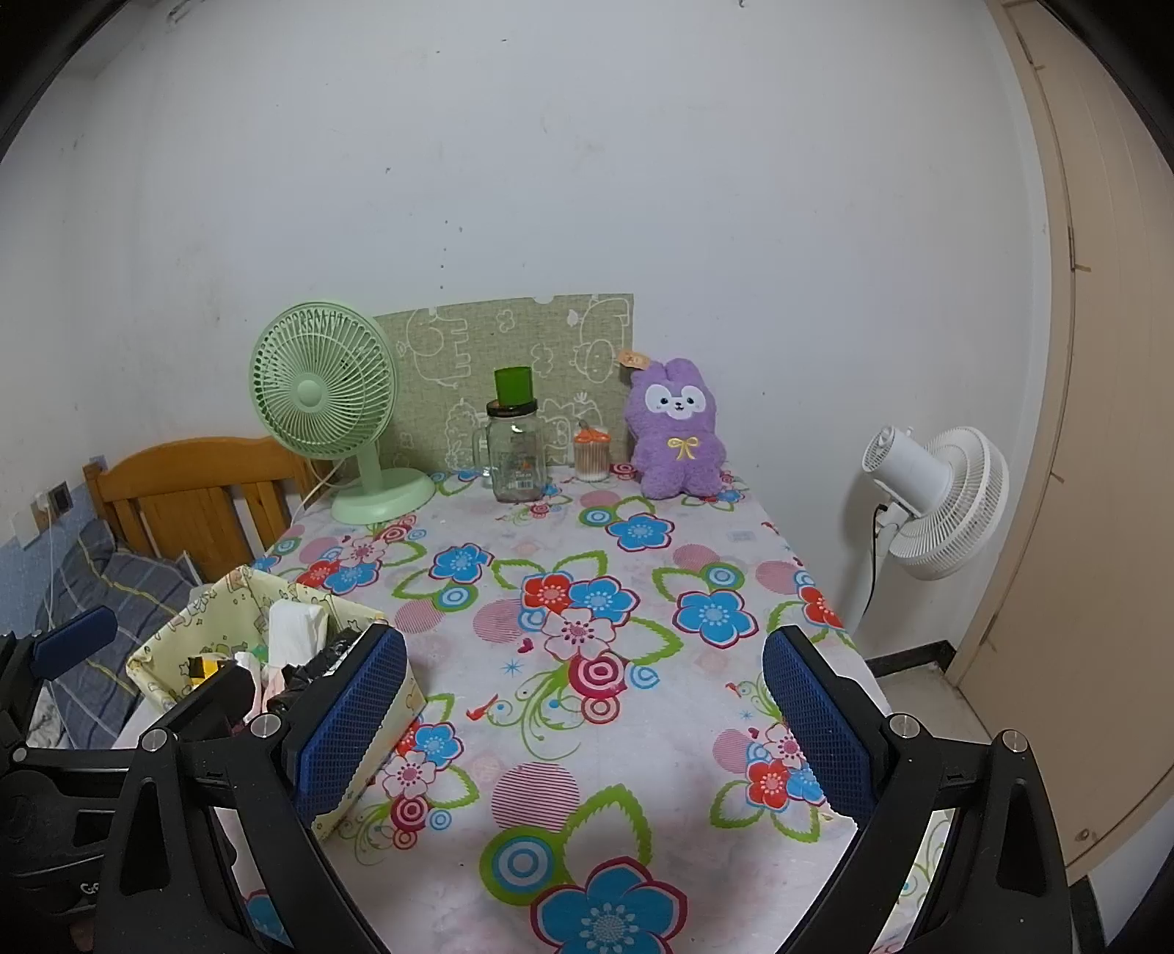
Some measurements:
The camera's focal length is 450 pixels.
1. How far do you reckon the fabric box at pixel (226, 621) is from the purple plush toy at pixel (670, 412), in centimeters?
59.9 cm.
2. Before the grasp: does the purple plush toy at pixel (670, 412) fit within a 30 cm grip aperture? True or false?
True.
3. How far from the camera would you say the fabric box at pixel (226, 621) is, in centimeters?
30.3 cm.
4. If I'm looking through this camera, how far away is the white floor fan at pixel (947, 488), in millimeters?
575 mm.
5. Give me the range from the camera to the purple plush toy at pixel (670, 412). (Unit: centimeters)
62.8 cm.
